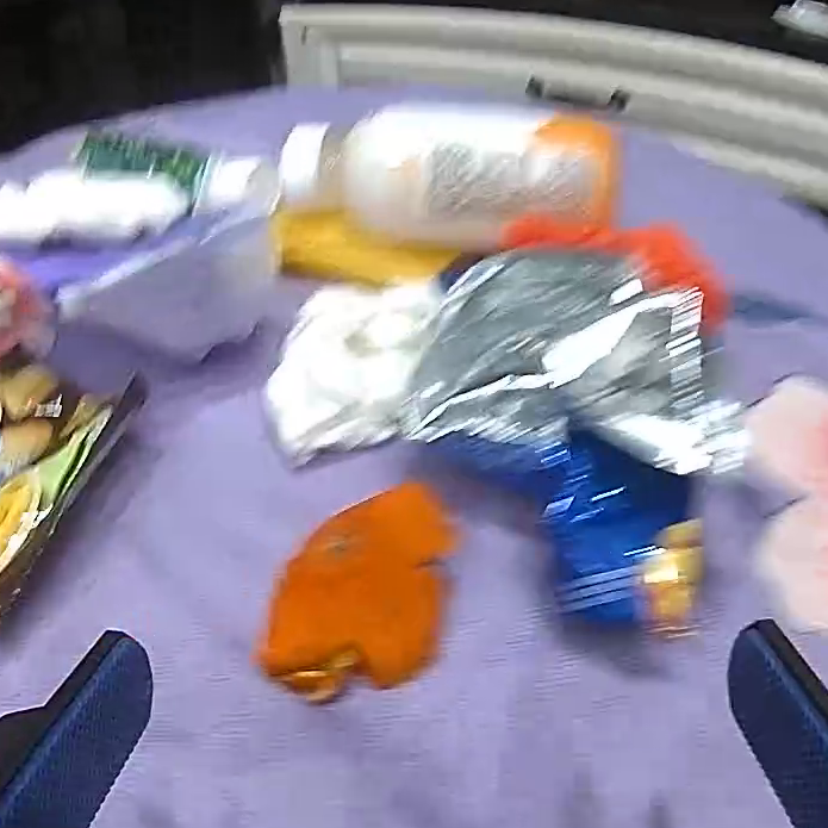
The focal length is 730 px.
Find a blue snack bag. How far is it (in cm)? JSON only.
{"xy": [608, 533], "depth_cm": 18.0}
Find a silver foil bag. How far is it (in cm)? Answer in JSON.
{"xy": [560, 354], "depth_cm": 19.1}
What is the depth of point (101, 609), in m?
0.197
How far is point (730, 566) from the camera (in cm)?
20.2
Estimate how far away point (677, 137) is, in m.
0.700
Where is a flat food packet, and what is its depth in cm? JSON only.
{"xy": [12, 485], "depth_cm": 21.0}
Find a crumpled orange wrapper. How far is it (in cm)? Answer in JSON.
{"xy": [358, 598], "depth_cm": 18.2}
